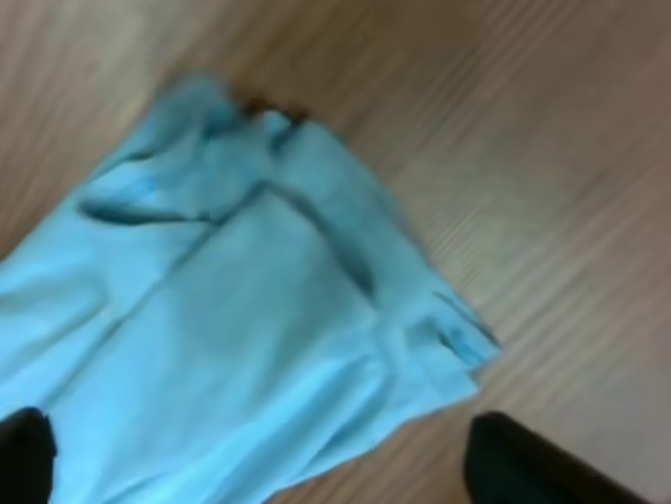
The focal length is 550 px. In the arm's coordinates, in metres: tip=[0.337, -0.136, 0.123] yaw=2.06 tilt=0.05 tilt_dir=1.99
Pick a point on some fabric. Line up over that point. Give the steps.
Fabric: at (227, 325)
Where the gripper would land: (244, 188)
Error right in the image ≈ -0.008 m
Error up in the image ≈ -0.062 m
Image right, in the arm's axes = (cos(yaw), sin(yaw)) = (cos(2.06), sin(2.06)) = (-0.470, 0.883)
Image up, in the arm's axes = (-sin(yaw), cos(yaw)) = (-0.883, -0.470)
Move = error right × image right + error up × image up = -0.008 × (-0.470, 0.883) + (-0.062) × (-0.883, -0.470) = (0.059, 0.022) m
Goal = tip + move = (0.337, -0.136) + (0.059, 0.022) = (0.396, -0.114) m
Length of the move = √(0.059² + 0.022²) = 0.063 m
Lined up to begin with (within 0.02 m)? 0.063 ≥ 0.02, so no
